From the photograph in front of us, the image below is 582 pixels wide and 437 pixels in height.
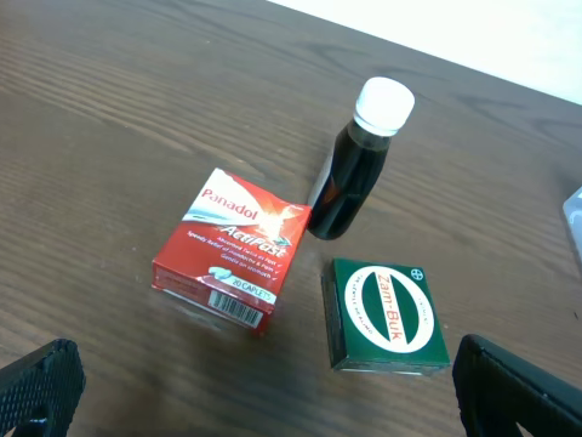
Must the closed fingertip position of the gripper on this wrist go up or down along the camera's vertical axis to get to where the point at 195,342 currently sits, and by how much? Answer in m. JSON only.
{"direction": "down", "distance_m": 0.036}

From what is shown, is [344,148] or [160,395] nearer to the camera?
[160,395]

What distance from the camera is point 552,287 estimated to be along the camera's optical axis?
326 mm

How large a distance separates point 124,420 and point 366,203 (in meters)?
0.232

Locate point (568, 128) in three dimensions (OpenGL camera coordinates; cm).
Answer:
(34.8, 11.4, -52.3)

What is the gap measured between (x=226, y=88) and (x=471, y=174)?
253 millimetres

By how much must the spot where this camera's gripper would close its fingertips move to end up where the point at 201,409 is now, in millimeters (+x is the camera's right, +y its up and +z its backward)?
(-37, -64, -102)

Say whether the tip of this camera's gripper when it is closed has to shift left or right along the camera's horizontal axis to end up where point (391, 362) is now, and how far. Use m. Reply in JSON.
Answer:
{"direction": "right", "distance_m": 0.063}

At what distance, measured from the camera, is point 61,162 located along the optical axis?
27.0cm

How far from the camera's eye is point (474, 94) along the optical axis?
51.8 cm

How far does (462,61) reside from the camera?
1.868ft

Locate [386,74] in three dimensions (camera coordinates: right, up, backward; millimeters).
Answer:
(114, 175, -488)

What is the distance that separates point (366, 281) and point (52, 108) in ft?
0.903

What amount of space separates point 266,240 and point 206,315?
0.184ft

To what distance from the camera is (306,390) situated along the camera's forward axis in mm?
219

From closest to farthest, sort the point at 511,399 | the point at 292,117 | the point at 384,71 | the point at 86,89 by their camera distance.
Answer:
the point at 511,399
the point at 86,89
the point at 292,117
the point at 384,71

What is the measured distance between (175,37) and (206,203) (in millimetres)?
268

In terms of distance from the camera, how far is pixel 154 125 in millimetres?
321

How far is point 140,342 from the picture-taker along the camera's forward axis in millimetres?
208

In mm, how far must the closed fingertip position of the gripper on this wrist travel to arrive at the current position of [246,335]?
139

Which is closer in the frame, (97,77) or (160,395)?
(160,395)

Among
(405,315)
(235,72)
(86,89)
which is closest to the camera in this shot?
(405,315)

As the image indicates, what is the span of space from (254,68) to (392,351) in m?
0.320

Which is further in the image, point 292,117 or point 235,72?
point 235,72

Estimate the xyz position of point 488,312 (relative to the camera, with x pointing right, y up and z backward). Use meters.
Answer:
(0.139, -0.067, -0.291)

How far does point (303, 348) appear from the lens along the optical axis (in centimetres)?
23.4

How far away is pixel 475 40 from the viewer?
0.548 meters
